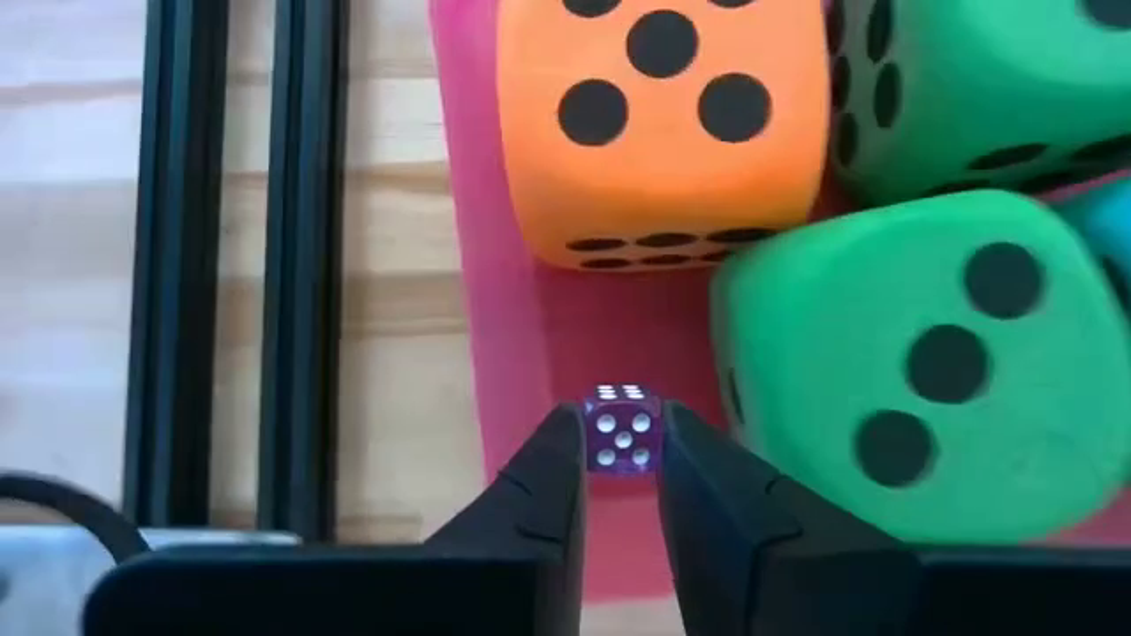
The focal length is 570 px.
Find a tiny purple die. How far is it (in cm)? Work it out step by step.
Pixel: (622, 407)
Endpoints: (622, 386), (622, 474)
Span in pixels = 474 - 386 = 88 px
True span ≈ 1.6 cm
Distance = focal length * true span / span in pixels = 570 * 1.6 / 88 = 10.4 cm
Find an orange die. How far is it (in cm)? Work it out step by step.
Pixel: (665, 90)
Endpoints: (502, 135), (826, 135)
Span in pixels = 826 - 502 = 324 px
True span ≈ 7.6 cm
Distance = focal length * true span / span in pixels = 570 * 7.6 / 324 = 13.4 cm
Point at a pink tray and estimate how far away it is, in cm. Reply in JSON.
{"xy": [571, 329], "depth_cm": 21.2}
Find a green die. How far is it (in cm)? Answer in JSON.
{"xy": [925, 341], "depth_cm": 12.3}
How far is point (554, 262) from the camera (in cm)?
17.9
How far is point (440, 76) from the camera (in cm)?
22.7
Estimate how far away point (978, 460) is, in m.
0.121
